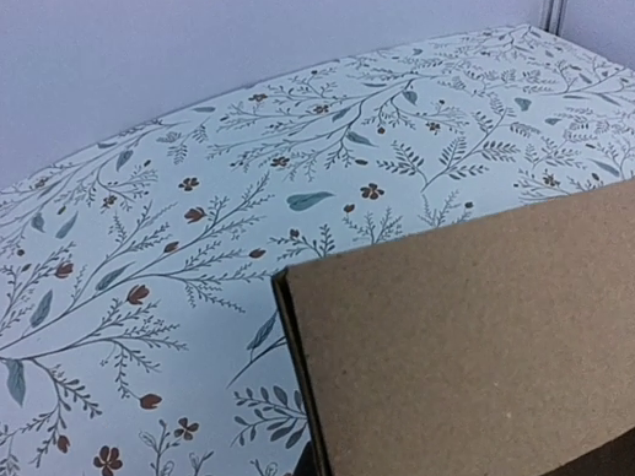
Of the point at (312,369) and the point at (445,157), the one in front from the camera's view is the point at (312,369).
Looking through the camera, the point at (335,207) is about 0.282 meters away.
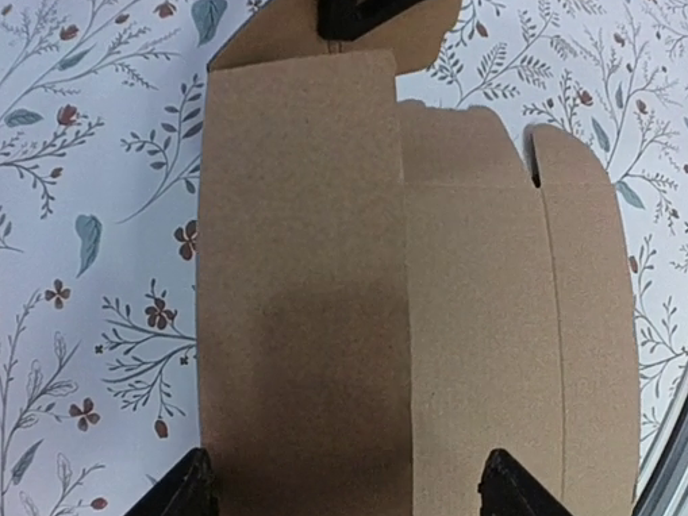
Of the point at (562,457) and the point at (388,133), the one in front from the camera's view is the point at (388,133).
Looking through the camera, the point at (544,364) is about 0.211 meters away.
